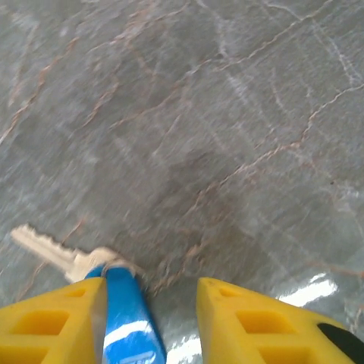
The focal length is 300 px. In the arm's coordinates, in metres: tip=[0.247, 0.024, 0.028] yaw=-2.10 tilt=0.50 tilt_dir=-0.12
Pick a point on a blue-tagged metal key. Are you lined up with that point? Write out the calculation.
Blue-tagged metal key: pixel (118, 292)
Where the gripper would land: (162, 273)
Gap right in the image ≈ -0.015 m
Gap up in the image ≈ -0.006 m
Image right, in the arm's axes = (cos(yaw), sin(yaw)) = (cos(-2.10), sin(-2.10)) = (-0.505, -0.863)
Image up, in the arm's axes = (-sin(yaw), cos(yaw)) = (0.863, -0.505)
Move = gap right * image right + gap up * image up = -0.015 * (-0.505, -0.863) + (-0.006) * (0.863, -0.505) = (0.002, 0.016) m
New position = tip + move = (0.247, 0.024) + (0.002, 0.016) = (0.249, 0.040) m
Length of the move = sqrt(0.002^2 + 0.016^2) = 0.016 m
Lined up (within 0.02 m)? 0.016 < 0.02, so yes
